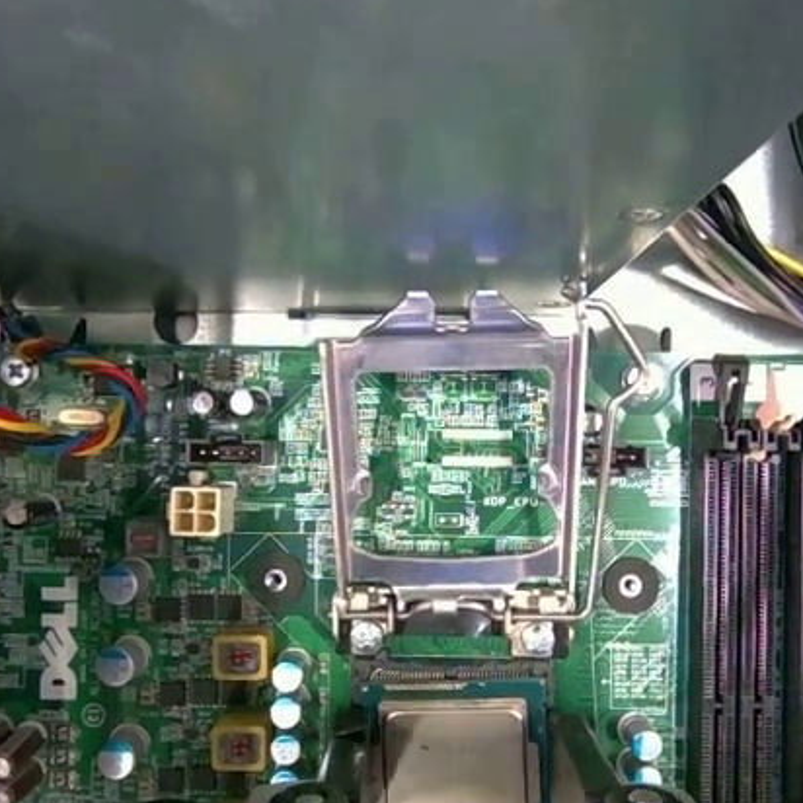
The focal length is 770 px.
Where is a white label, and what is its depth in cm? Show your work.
Pixel: (59, 646)
Edge pixels: (58, 587), (58, 700)
Span in the image = 700 - 587 = 113 px
Physical span ≈ 2.4 cm
Depth = focal length * physical span / span in the image = 770 * 2.4 / 113 = 16.4 cm
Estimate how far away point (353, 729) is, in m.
0.159
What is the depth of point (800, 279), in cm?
15.6
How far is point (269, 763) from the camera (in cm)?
15.7
